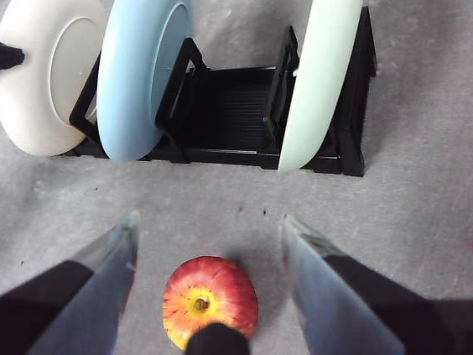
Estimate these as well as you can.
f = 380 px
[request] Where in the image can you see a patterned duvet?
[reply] Not in frame
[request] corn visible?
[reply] No
[request] At which pixel can you see the apple, and how far away, in centimeters?
[reply] 209,299, 27.3cm
